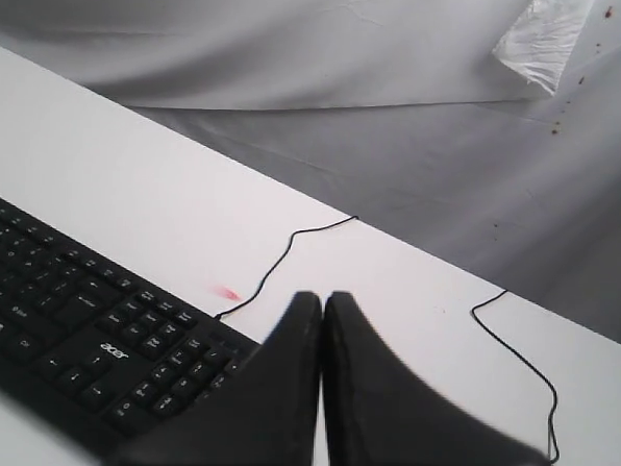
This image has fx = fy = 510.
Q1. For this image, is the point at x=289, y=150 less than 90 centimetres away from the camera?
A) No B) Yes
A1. A

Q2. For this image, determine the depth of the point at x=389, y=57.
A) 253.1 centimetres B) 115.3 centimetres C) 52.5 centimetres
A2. B

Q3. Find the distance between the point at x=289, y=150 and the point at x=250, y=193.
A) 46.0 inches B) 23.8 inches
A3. B

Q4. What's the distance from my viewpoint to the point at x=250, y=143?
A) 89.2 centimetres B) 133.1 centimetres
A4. B

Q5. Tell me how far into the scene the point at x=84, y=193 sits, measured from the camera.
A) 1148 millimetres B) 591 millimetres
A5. B

